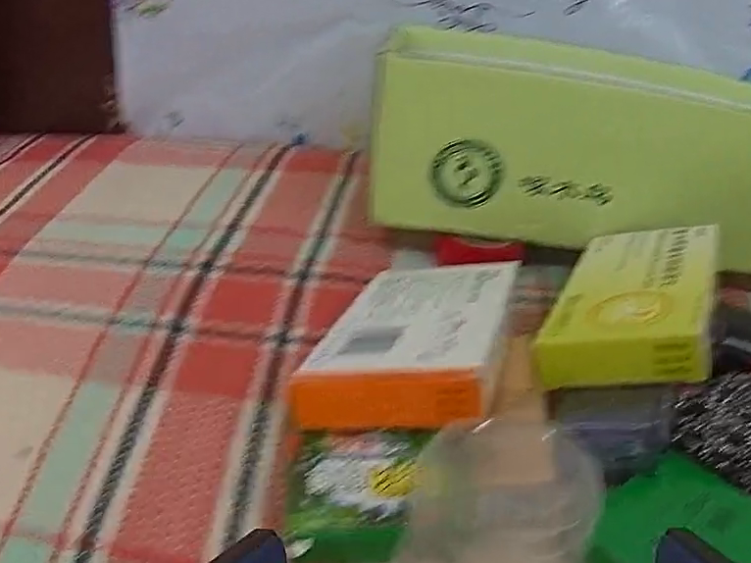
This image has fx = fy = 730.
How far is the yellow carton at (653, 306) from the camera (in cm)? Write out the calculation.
Actual size ≈ 6.8 cm
Edge pixels: (548, 313), (714, 302)
Size in the image = sqrt((714 - 548)^2 + (313 - 302)^2) = 166 px
Distance = focal length * actual size / size in the image = 730 * 6.8 / 166 = 29.9 cm
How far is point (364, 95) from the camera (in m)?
0.480
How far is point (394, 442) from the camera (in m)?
0.253
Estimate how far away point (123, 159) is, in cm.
43.9
